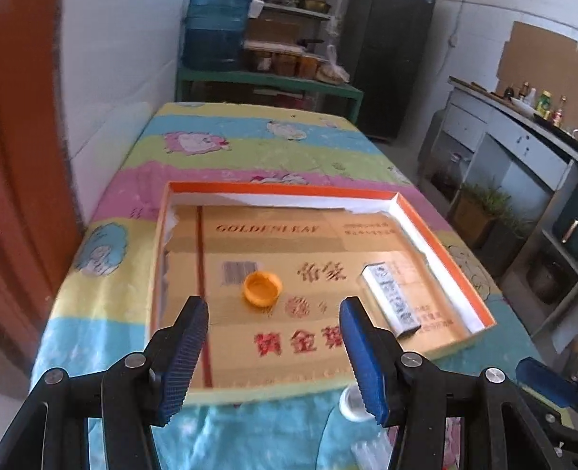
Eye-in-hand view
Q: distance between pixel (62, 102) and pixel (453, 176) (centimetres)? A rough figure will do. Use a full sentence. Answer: The 3D distance between pixel (62, 102) and pixel (453, 176) comes to 178 centimetres.
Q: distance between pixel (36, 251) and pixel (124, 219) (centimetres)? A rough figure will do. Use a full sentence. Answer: The 3D distance between pixel (36, 251) and pixel (124, 219) comes to 12 centimetres.
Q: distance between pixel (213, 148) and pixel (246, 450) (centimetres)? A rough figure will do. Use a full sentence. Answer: The 3D distance between pixel (213, 148) and pixel (246, 450) comes to 43 centimetres.
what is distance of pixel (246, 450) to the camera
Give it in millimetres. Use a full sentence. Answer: From the viewpoint of this photo, pixel (246, 450) is 150 millimetres away.
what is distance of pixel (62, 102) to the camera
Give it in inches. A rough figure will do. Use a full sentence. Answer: Pixel (62, 102) appears at a camera distance of 7 inches.
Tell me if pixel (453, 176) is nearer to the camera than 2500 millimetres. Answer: Yep
